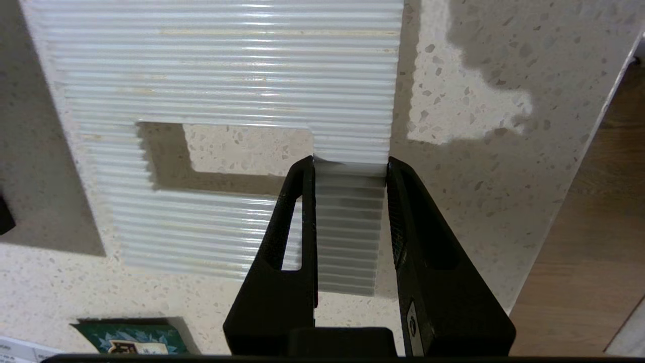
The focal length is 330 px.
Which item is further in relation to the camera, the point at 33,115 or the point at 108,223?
the point at 108,223

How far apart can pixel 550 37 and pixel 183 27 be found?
0.445ft

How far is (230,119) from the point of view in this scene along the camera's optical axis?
0.465ft

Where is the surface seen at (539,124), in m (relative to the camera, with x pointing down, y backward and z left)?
(-0.025, -0.132, -0.087)

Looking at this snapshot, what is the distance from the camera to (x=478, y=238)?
0.525ft

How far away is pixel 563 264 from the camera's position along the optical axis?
3.596 ft

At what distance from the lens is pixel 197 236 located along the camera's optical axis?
0.180 meters

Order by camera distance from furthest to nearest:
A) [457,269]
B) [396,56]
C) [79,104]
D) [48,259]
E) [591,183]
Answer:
1. [591,183]
2. [48,259]
3. [79,104]
4. [396,56]
5. [457,269]

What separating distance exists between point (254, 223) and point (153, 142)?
0.062 meters

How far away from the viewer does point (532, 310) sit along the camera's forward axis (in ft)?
3.942

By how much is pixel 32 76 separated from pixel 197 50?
0.082m

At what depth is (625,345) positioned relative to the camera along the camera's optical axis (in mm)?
1141

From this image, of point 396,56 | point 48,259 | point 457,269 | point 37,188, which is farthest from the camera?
point 48,259

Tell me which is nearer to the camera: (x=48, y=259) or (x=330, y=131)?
(x=330, y=131)

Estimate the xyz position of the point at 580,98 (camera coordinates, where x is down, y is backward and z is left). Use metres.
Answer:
(-0.034, -0.125, -0.099)

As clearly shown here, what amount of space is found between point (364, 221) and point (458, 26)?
0.082 meters

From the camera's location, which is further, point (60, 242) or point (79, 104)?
point (60, 242)

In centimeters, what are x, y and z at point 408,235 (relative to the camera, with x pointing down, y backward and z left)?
(1.4, -9.3, -2.4)

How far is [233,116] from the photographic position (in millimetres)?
140

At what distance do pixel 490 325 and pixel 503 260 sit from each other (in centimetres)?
10.7

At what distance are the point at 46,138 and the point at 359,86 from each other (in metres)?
0.155

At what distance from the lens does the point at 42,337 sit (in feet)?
0.811

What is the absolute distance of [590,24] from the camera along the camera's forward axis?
114mm
